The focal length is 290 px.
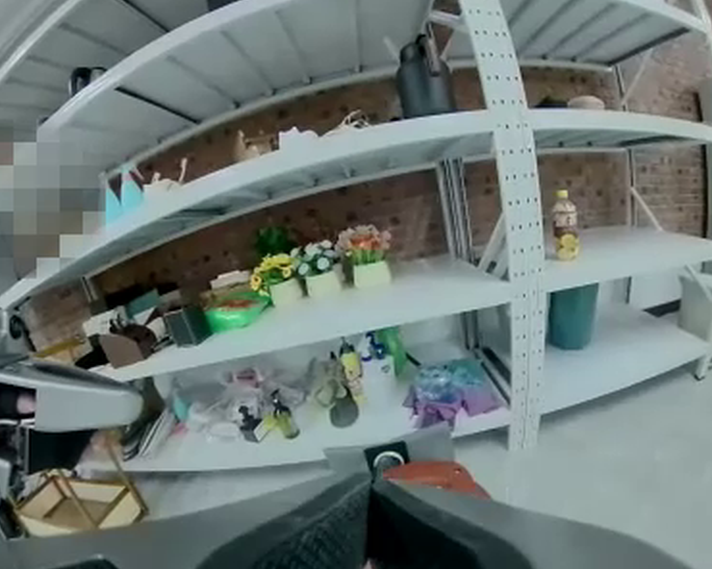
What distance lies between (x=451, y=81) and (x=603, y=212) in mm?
1193

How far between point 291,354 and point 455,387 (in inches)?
33.98

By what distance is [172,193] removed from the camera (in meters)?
0.67

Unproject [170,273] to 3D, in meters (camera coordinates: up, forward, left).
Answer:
(0.081, 1.409, 0.968)

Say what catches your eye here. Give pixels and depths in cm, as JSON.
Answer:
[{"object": "vacuum", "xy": [435, 473], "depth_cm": 39.1}]

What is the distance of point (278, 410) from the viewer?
2.956 feet

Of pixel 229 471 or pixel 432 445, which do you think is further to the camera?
pixel 229 471

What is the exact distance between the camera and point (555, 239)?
30.58 inches

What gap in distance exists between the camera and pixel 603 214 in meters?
1.23

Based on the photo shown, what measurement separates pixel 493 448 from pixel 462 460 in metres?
0.12

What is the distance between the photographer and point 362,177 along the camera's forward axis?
1.20 meters

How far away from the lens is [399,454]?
1.693 feet

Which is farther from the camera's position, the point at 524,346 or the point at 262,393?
the point at 262,393

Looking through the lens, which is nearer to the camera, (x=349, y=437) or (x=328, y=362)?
(x=349, y=437)

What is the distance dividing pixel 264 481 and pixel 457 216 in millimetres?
1351

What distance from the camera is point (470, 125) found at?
2.002 ft

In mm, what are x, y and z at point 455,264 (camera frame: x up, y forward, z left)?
(79, 1022, -355)

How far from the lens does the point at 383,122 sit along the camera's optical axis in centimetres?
120.2
